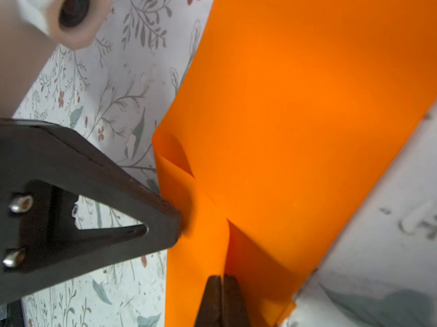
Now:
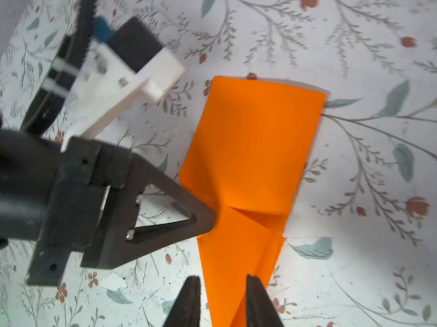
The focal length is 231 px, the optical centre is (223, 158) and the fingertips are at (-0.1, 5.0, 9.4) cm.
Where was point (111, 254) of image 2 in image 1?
out of view
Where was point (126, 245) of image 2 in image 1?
[6, 274]
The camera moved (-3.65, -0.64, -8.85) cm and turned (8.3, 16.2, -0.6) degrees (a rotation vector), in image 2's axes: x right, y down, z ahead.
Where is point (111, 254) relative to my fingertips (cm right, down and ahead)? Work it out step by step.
In image 1: out of view, so can't triangulate
Estimated depth ≈ 13.3 cm
Right of the camera ≈ -6.5 cm
Down from the camera ≈ 5.2 cm
Offset = (right, down, depth) - fingertips = (-6.5, 5.2, 13.3) - (-0.1, 5.0, 9.4) = (-6.4, 0.2, 3.9) cm
Would closing now pinch that exact spot? no
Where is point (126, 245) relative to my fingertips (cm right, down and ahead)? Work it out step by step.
In image 1: (6, 274)
Lens distortion: small
With the camera's turn undone = (6, 274) rotated by (-8.3, -16.2, 0.6) degrees = (-217, 386)
Shift in x = -217 - 126 = -343 px
Pixels from centre = -217 - 223 = -440 px
Depth = (focal length * move right - pixels from centre * move ahead) / shift = (231 * (-3.65) - (-440) * (-8.85)) / (-343) = (-843.15 - 3894) / (-343) = -4737.15 / (-343) = 13.8 cm
Right of the camera ≈ -5.9 cm
Down from the camera ≈ 4.9 cm
Offset = (right, down, depth) - fingertips = (-5.9, 4.9, 13.8) - (-0.1, 5.0, 9.4) = (-5.8, -0.1, 4.4) cm
Would closing now pinch that exact spot? no
